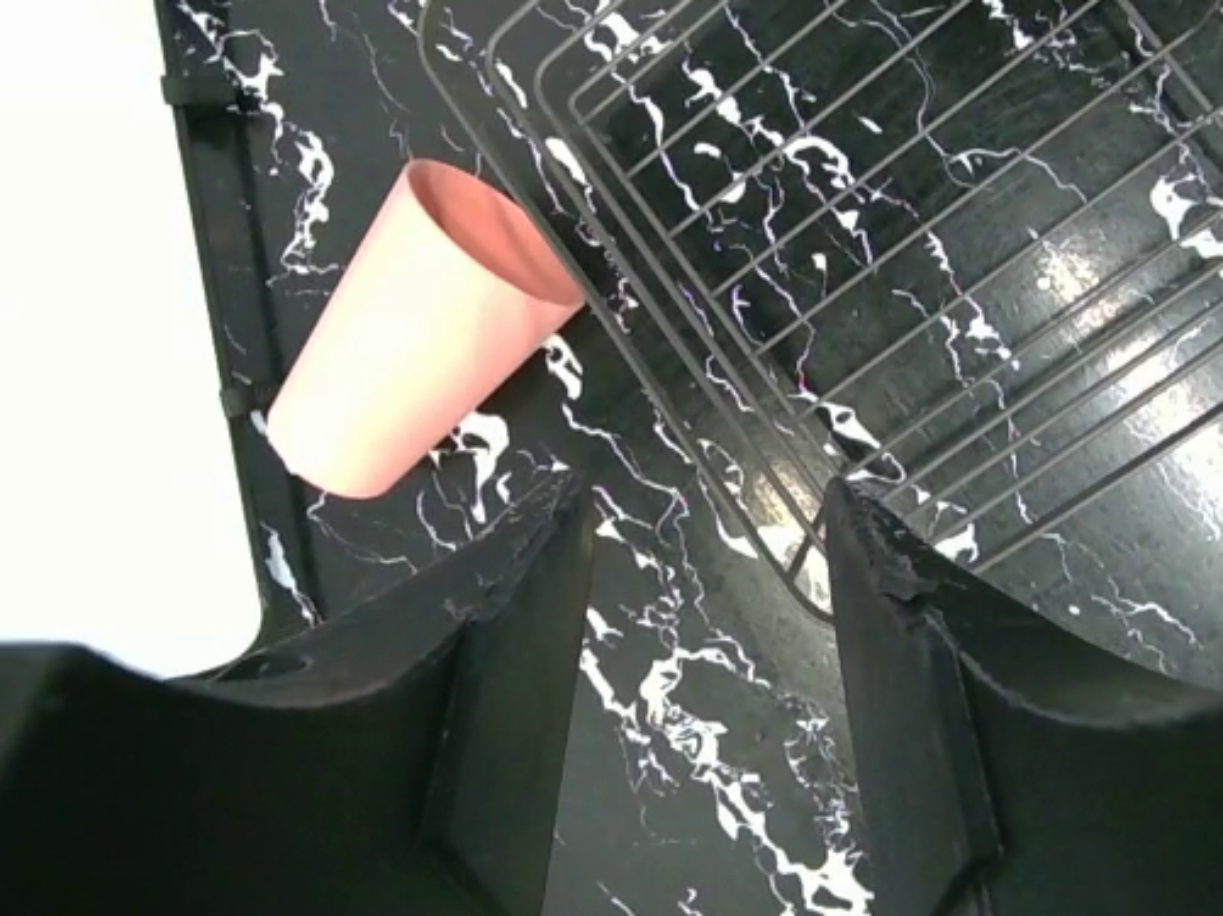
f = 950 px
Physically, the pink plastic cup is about 14.4 centimeters in length.
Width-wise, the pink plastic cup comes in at 7.1 centimeters.
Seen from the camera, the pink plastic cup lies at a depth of 34.6 centimeters.
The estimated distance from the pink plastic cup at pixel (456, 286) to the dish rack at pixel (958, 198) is 20.1 centimeters.
